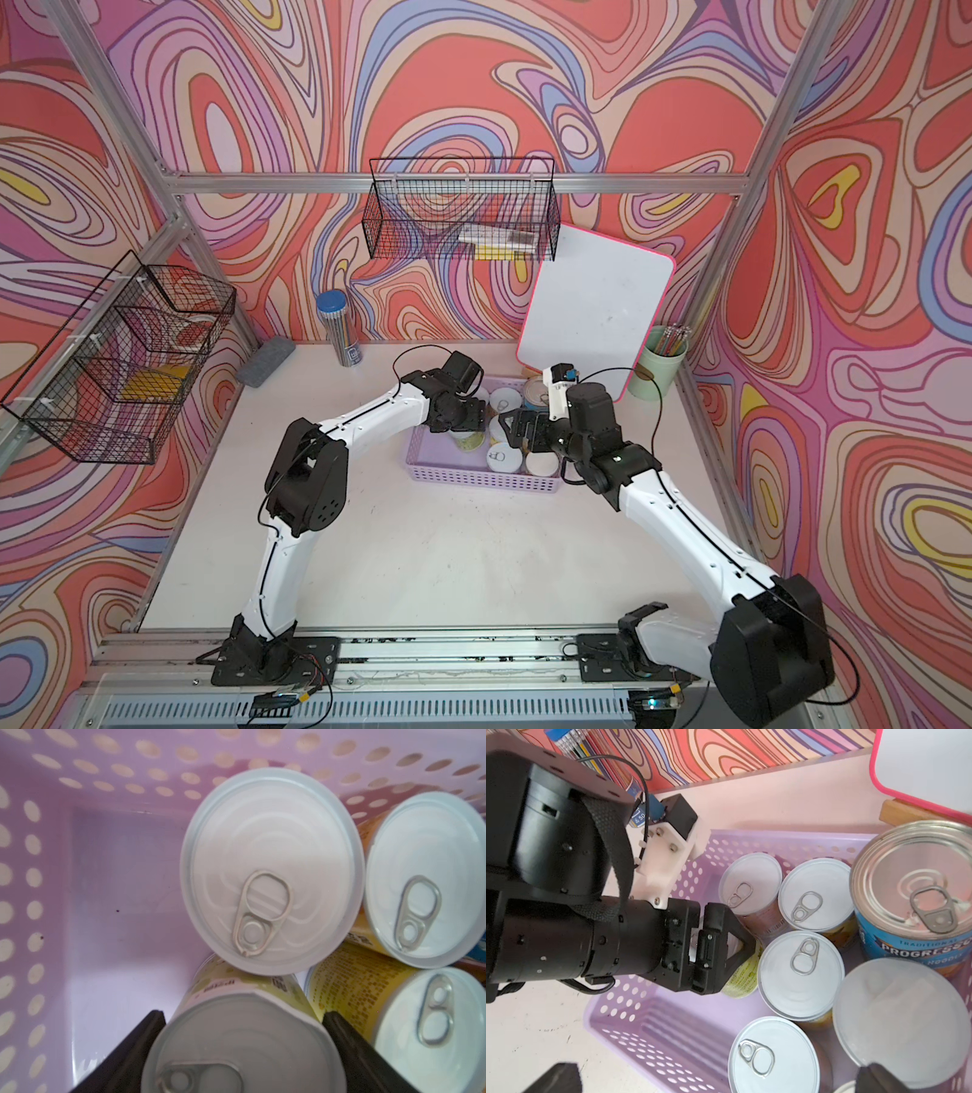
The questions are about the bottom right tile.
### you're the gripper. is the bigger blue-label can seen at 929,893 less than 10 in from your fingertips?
yes

